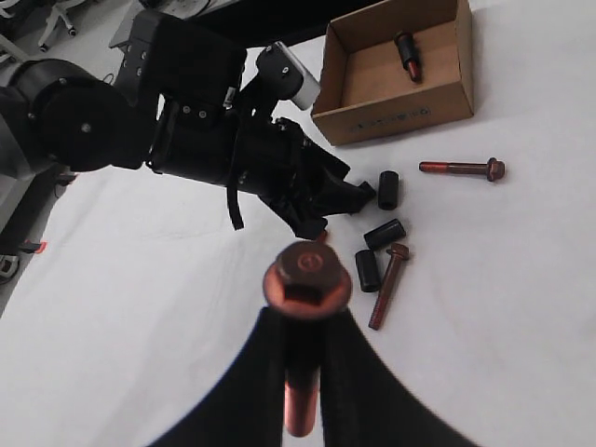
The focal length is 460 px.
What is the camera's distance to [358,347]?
95mm

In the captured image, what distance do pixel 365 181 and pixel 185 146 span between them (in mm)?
194

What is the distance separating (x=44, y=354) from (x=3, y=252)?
2.223 m

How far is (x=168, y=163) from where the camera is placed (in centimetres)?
33.5

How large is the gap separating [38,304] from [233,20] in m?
0.520

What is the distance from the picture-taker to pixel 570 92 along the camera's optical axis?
40.3 cm

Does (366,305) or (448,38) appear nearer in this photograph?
(366,305)

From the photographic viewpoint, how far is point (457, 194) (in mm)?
409

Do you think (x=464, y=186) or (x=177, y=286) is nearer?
(x=464, y=186)

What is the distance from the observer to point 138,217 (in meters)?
0.641

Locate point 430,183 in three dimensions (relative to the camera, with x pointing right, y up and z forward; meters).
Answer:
(0.120, 0.019, 0.428)

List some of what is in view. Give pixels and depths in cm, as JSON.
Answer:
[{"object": "copper bolt", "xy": [307, 279], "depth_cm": 9.4}]

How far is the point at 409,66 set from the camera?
493 millimetres

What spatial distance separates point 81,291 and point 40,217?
2.129m

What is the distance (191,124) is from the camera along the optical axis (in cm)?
32.8

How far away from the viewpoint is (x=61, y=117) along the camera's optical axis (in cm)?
27.8

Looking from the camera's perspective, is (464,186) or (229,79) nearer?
(229,79)

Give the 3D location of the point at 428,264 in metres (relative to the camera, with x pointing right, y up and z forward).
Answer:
(0.107, -0.052, 0.389)
